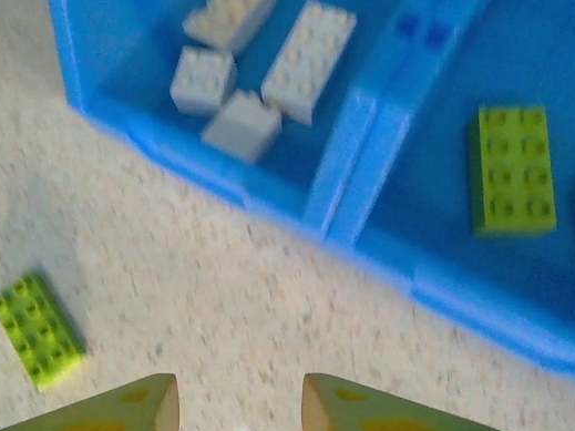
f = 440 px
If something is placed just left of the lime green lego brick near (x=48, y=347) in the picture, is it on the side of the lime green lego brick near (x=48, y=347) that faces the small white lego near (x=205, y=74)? no
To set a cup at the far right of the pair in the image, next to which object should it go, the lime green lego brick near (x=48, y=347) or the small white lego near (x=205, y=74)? the small white lego
